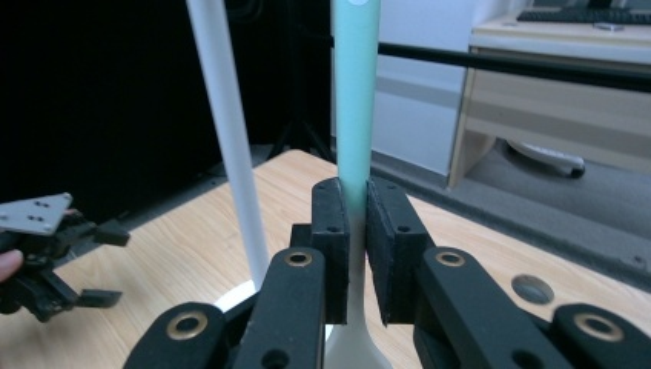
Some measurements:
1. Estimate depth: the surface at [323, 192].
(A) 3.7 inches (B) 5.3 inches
(A)
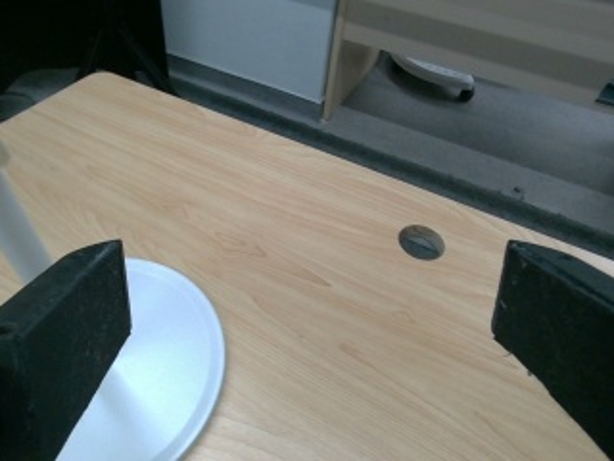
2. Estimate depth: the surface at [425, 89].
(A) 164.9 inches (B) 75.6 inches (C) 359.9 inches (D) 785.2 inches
(B)
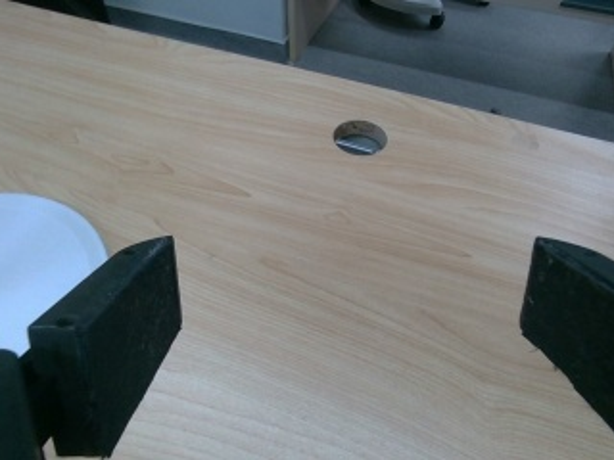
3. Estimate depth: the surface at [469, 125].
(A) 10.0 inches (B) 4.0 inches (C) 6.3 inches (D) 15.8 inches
(D)
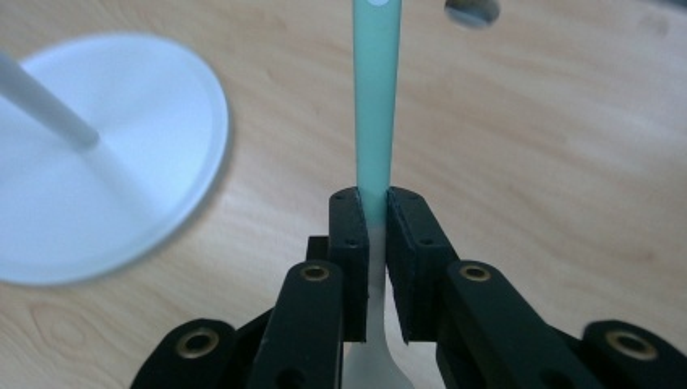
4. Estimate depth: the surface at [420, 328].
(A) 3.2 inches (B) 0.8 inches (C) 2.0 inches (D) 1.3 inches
(A)
